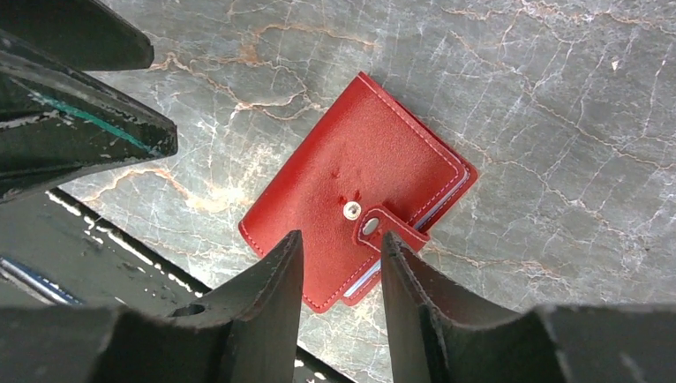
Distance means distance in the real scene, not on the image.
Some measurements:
### Straight-line distance, the spot at pixel (24, 47) to the spot at pixel (53, 3)?
1.9 inches

### What's the camera's distance to the spot at pixel (53, 3)?
5.3 inches

### How far away does the spot at pixel (24, 47) sit from the point where this was shot?
3.9 inches

### The spot at pixel (601, 65) — depth?
7.0 inches

### I want to know how far the spot at pixel (388, 240) is from the camera.
5.2 inches

### Distance of the spot at pixel (520, 196) from the lens?
7.7 inches

